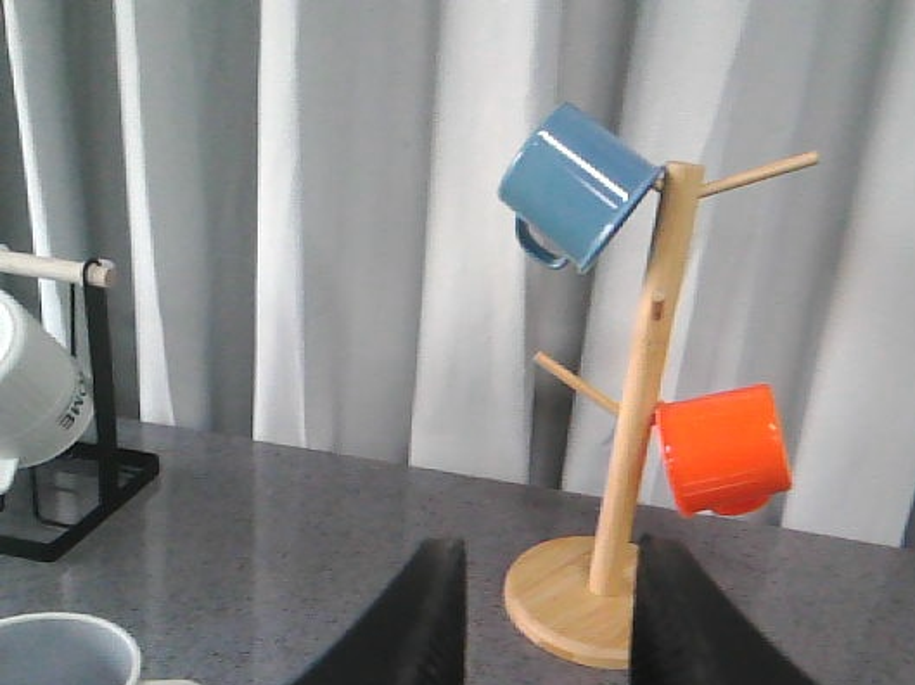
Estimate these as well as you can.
<question>how wide the cup seen at <575, 182> is? A rough figure will do.</question>
<answer>3 inches</answer>
